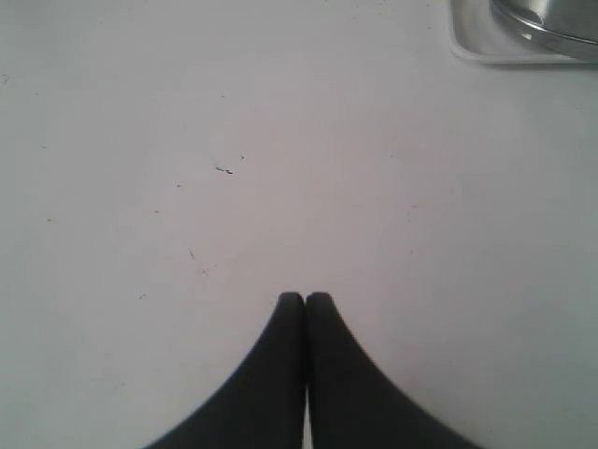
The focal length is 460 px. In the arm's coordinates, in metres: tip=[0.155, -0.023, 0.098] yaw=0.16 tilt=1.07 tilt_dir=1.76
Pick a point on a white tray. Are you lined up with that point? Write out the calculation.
White tray: at (478, 39)
Going straight down, the gripper lands at: (315, 440)
Offset right in the image ≈ 0.144 m
Offset up in the image ≈ 0.302 m
Image right, in the arm's axes = (cos(yaw), sin(yaw)) = (cos(0.16), sin(0.16)) = (0.987, 0.159)
Image up, in the arm's axes = (-sin(yaw), cos(yaw)) = (-0.159, 0.987)
Move = offset right · image right + offset up · image up = 0.144 · (0.987, 0.159) + 0.302 · (-0.159, 0.987) = (0.094, 0.321) m
New position = tip + move = (0.155, -0.023) + (0.094, 0.321) = (0.249, 0.298) m
Length of the move = √(0.094² + 0.321²) = 0.334 m
Lined up (within 0.02 m)? 0.334 ≥ 0.02, so no
